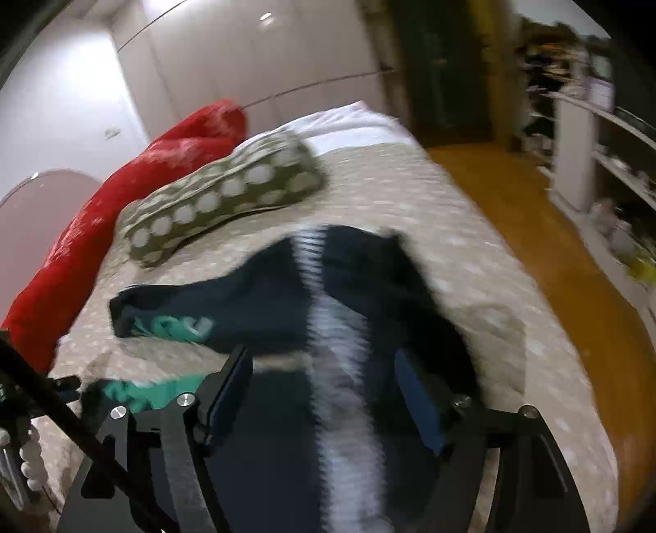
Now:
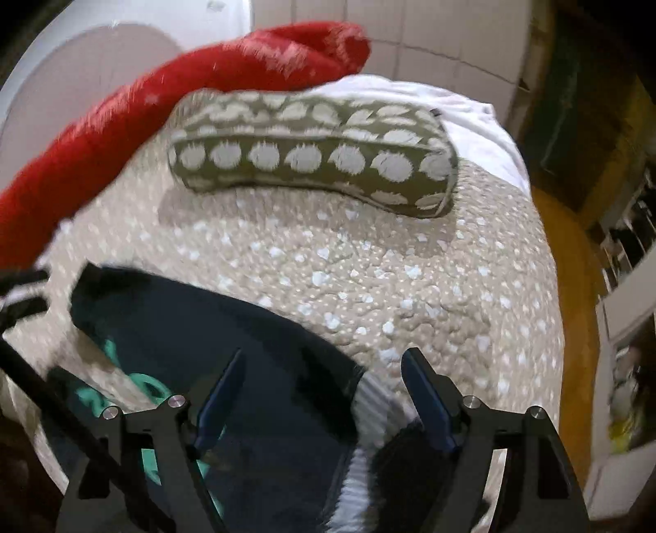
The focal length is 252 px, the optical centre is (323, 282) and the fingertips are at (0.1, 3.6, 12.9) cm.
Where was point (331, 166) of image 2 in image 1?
[223, 197]
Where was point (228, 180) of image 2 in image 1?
[170, 245]
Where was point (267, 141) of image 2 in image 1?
[182, 203]
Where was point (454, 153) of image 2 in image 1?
[299, 143]
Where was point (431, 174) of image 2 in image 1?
[285, 163]
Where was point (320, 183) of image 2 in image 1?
[227, 215]
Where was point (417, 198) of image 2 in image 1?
[287, 185]
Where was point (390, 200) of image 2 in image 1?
[273, 198]
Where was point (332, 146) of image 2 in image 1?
[220, 185]
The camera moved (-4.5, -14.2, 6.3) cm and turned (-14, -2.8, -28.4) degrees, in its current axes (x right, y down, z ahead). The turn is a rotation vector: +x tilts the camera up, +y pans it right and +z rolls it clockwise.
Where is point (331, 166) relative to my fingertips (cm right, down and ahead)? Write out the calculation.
In image 1: (223, 197)
Lens distortion: too large to triangulate
Estimated depth ~ 25.5 cm
Right of the camera ~ 0.8 cm
Down from the camera ~ -12.7 cm
From the fingertips = (right, down, depth) - fingertips = (0.8, -12.7, 25.5) - (0.1, 3.6, 12.9) = (0.7, -16.3, 12.6) cm
Would closing now pinch that exact spot? no
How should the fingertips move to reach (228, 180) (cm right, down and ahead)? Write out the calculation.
In image 1: (170, 245)
Lens distortion: too large to triangulate
Estimated depth ~ 29.4 cm
Right of the camera ~ -12.5 cm
Down from the camera ~ -13.3 cm
From the fingertips = (right, down, depth) - fingertips = (-12.5, -13.3, 29.4) - (0.1, 3.6, 12.9) = (-12.6, -16.9, 16.5) cm
Would closing now pinch that exact spot? no
